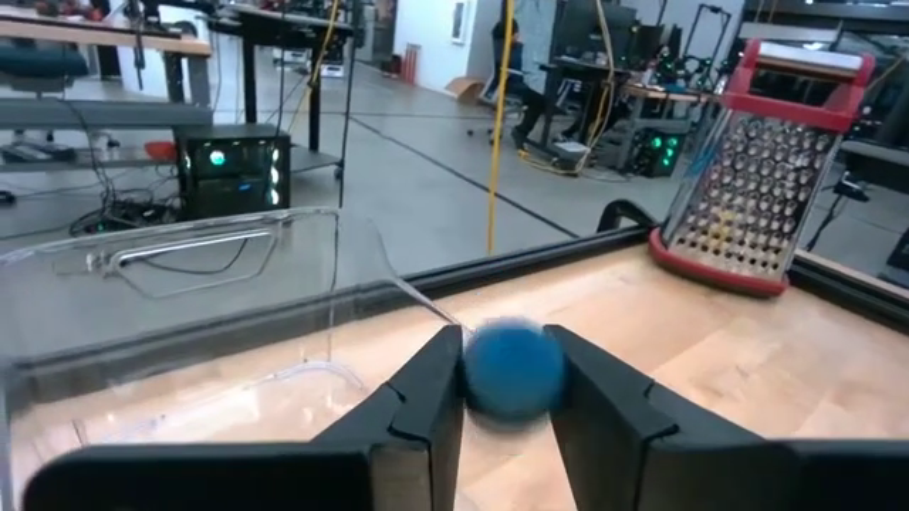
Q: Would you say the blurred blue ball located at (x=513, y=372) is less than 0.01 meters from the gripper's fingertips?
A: No.
